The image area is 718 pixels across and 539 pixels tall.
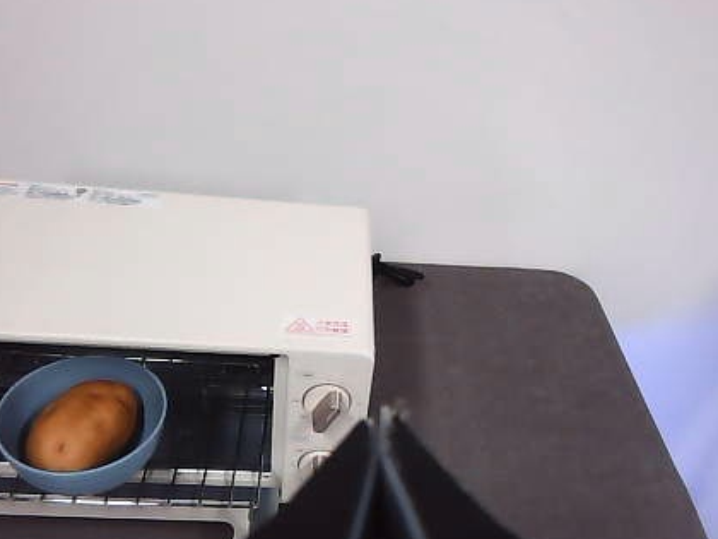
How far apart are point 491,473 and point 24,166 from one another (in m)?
0.629

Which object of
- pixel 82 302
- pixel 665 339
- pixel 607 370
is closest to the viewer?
pixel 82 302

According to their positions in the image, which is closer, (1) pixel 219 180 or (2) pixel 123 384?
(2) pixel 123 384

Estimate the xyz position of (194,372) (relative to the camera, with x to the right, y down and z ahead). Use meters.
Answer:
(-0.156, 0.098, 0.735)

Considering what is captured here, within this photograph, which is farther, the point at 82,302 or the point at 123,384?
the point at 123,384

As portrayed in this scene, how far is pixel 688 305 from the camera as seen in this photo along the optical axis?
1078 millimetres

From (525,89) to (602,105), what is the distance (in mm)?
95

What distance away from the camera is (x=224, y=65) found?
85.0 cm

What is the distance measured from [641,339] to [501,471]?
1.552 feet

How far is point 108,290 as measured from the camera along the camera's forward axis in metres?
0.585

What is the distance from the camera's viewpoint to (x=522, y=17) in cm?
83.1

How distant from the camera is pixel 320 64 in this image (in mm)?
852

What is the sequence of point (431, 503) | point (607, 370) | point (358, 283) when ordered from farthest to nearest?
point (607, 370)
point (358, 283)
point (431, 503)

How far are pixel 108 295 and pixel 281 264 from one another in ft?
0.446

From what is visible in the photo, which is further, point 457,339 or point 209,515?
point 457,339

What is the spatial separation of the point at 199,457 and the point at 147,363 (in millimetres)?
107

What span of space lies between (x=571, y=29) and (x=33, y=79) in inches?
22.99

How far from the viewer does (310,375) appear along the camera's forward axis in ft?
1.848

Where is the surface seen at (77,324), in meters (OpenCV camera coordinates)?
(-0.198, 0.039, 0.551)

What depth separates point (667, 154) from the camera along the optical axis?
3.071 feet

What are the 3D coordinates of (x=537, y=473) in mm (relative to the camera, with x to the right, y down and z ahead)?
(174, 199, 743)

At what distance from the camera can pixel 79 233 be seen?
0.642 metres

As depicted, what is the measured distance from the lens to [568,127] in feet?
2.985
